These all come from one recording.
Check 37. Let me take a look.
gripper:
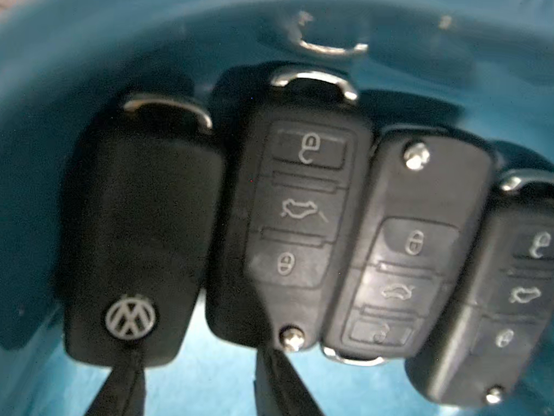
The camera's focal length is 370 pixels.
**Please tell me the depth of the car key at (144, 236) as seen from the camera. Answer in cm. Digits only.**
8.4

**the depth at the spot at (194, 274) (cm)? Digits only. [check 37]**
9.1

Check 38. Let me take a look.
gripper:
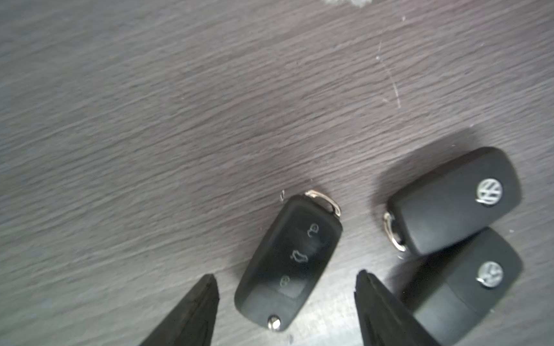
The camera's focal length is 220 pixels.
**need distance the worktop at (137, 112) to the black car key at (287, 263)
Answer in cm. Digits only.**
10.5

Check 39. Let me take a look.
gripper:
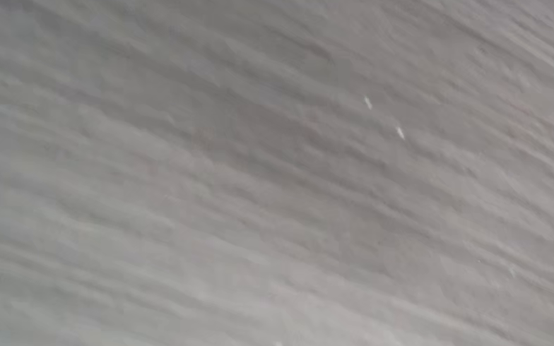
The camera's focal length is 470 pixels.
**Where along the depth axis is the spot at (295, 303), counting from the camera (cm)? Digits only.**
16.5

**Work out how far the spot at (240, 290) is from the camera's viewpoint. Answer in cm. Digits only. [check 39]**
16.6

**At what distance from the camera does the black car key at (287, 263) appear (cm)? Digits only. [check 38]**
10.3

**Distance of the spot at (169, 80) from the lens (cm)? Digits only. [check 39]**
16.7

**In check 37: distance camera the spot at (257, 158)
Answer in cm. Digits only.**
8.8

